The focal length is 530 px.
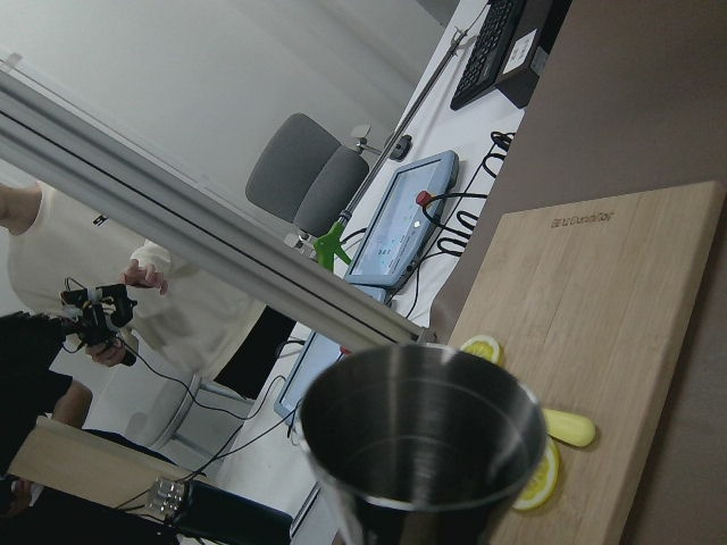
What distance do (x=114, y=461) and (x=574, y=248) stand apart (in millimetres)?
941

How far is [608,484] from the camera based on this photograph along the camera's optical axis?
358 mm

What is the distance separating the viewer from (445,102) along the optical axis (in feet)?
4.112

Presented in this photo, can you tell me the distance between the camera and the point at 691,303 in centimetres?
38.8

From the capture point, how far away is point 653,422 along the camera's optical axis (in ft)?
1.197

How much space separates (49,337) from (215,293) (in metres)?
0.479

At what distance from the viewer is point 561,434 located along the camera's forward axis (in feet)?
1.306

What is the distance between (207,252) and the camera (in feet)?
1.636

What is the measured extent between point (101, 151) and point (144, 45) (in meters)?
2.170

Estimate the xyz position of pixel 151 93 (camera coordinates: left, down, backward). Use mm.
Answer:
(934, -801, -2321)

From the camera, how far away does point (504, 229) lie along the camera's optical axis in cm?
60.0

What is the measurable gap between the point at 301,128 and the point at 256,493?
1.606 metres

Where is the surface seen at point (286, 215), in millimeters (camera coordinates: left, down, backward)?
(333, -261, -2281)

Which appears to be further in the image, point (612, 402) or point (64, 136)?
point (64, 136)

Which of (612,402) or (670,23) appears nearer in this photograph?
(612,402)

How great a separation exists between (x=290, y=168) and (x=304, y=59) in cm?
73.8

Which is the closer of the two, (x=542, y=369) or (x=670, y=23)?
(x=542, y=369)

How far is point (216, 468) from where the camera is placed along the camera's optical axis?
1.261 m

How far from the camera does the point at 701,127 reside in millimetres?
471

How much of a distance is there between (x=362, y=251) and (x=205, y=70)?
5.676 feet

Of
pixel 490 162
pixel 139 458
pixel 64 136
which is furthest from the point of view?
pixel 139 458

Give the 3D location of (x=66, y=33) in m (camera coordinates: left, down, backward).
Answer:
(1.222, -0.995, -2.159)

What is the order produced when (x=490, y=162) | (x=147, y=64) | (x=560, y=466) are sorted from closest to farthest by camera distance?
(x=560, y=466), (x=490, y=162), (x=147, y=64)
